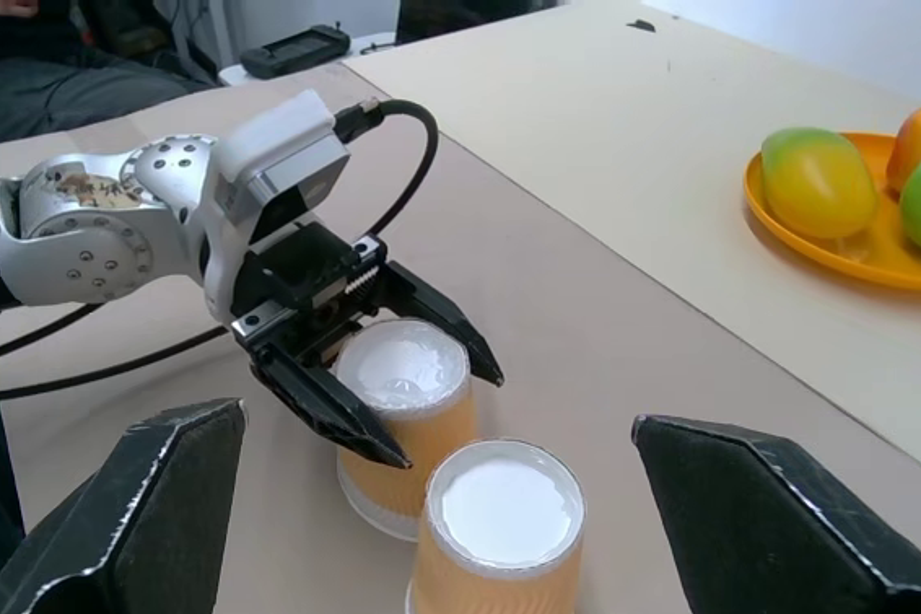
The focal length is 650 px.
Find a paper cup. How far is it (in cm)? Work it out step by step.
Position in the image: (490, 598)
Opposite edges: (417, 554), (578, 570)
Apparent span = √((578 − 417)² + (570 − 554)²) = 162 px
Actual span ≈ 5.5 cm
Distance = focal length × actual span ÷ apparent span = 650 × 5.5 ÷ 162 = 22.1 cm
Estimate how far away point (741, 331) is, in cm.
38.3
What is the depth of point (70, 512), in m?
0.06
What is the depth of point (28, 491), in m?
0.32
